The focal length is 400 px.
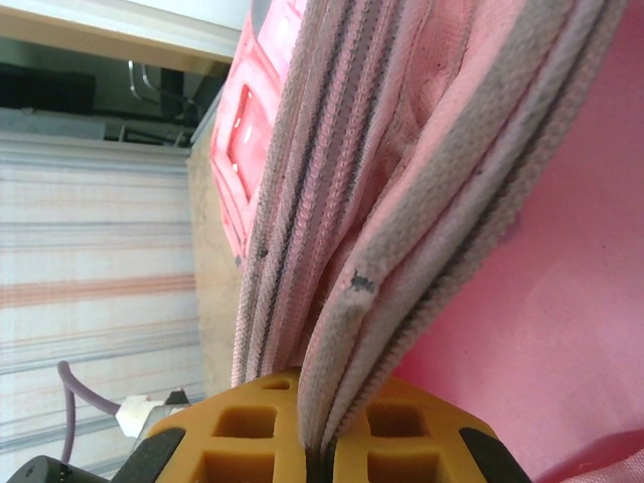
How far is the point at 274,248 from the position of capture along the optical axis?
71 mm

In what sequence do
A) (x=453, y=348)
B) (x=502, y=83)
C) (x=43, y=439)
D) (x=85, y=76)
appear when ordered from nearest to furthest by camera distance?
(x=502, y=83) < (x=453, y=348) < (x=43, y=439) < (x=85, y=76)

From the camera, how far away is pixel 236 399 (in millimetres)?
72

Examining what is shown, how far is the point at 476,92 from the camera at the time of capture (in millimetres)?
49

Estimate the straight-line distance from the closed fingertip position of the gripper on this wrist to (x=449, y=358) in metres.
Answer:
0.157

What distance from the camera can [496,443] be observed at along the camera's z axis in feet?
0.196

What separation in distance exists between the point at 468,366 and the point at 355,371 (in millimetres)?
183

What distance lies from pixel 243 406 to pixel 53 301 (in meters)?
0.716

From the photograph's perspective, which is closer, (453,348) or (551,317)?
(551,317)

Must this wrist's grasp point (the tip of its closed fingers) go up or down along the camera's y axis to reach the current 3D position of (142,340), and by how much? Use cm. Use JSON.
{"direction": "down", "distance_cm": 14.6}

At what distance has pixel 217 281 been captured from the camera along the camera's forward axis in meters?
0.618

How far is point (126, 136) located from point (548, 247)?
133.43 inches

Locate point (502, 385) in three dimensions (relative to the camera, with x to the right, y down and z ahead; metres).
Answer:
(0.094, 0.076, 0.202)

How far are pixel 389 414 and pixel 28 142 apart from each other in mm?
802

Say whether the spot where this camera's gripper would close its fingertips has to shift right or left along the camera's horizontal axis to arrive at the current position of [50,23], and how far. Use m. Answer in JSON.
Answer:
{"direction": "left", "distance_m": 0.340}

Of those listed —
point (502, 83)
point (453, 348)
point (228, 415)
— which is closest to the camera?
point (502, 83)

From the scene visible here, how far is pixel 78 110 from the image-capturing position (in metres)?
2.687

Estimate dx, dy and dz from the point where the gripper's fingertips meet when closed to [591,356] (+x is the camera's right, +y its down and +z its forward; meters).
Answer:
(0.116, 0.017, 0.075)

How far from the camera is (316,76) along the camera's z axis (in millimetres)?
60

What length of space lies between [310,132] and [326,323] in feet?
0.098

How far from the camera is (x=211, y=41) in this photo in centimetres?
57.7

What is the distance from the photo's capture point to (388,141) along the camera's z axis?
0.063 m

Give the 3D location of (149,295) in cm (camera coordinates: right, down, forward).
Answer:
(-30.9, 10.2, 71.6)

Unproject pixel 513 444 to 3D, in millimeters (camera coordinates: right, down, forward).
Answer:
(98, 103, 198)

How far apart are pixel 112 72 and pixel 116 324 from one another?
7.929ft

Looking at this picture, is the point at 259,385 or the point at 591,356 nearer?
the point at 259,385

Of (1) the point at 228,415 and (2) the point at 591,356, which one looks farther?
(2) the point at 591,356
